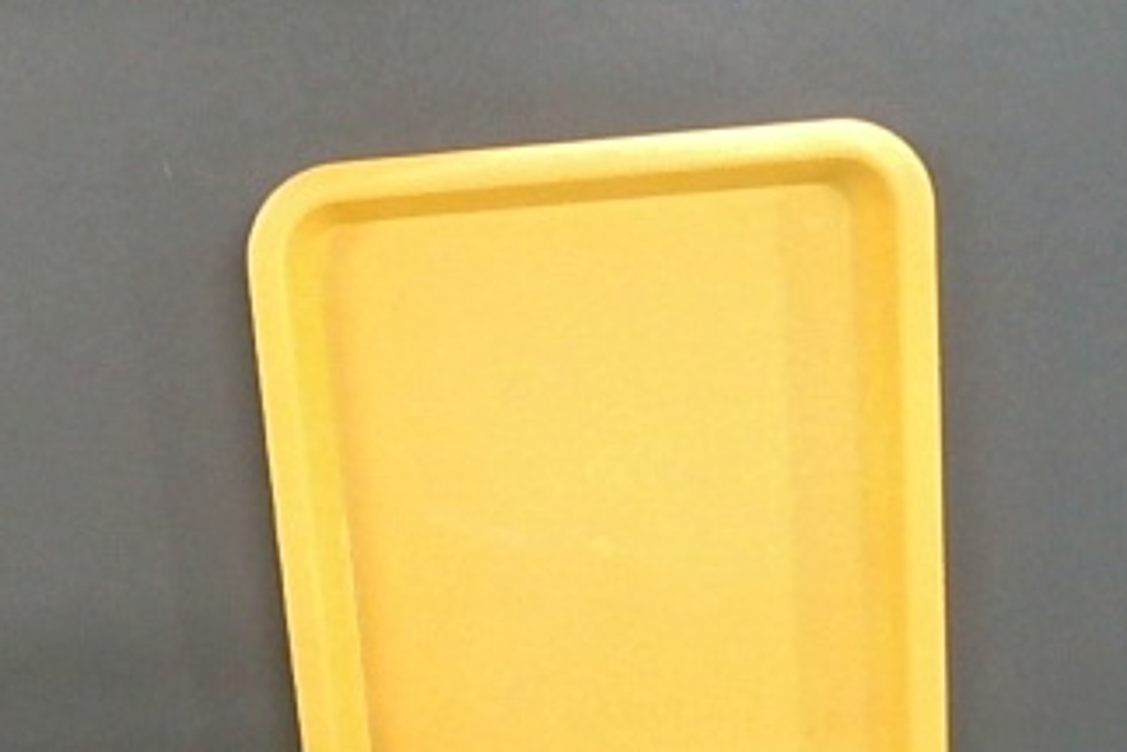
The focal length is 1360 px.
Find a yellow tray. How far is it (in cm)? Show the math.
Pixel: (600, 396)
Edges: (286, 569), (938, 513)
Size in the image = sqrt((938 - 286)^2 + (569 - 513)^2) = 654 px
True size ≈ 26.2 cm
Distance = focal length * true size / size in the image = 1360 * 26.2 / 654 = 54.5 cm
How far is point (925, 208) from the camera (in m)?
0.519
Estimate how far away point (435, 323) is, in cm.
55.6
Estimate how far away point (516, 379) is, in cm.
56.0
